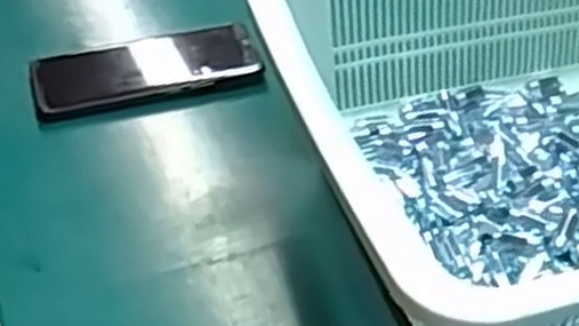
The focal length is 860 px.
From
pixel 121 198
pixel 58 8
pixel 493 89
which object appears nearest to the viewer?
pixel 121 198

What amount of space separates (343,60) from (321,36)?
0.082 feet

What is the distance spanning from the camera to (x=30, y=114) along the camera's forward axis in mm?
668

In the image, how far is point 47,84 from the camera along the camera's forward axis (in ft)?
2.18

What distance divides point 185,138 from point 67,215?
4.54 inches

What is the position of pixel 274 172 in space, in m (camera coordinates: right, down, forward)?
(-0.009, 0.006, 0.602)

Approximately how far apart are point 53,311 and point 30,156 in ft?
0.51

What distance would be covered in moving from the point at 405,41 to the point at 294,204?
0.15 m

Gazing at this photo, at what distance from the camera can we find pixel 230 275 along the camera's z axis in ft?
1.73

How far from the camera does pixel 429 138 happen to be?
58.4 centimetres

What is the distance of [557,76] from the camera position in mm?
647

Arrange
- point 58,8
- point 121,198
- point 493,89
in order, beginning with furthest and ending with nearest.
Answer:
point 58,8, point 493,89, point 121,198

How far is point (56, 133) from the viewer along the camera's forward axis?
653mm

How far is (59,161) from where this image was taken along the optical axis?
61.9 cm

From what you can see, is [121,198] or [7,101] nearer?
[121,198]

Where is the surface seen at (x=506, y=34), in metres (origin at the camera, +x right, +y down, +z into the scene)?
(0.163, -0.097, 0.632)

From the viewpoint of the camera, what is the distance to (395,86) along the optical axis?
631 mm

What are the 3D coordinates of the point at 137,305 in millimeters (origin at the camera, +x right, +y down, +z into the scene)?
(-84, 81, 513)

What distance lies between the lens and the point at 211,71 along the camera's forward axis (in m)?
0.67

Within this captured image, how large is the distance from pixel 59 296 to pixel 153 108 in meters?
0.18

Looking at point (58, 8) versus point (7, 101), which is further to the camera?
point (58, 8)

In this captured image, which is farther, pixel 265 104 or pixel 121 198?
pixel 265 104

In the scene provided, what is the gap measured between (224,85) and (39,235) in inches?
7.26
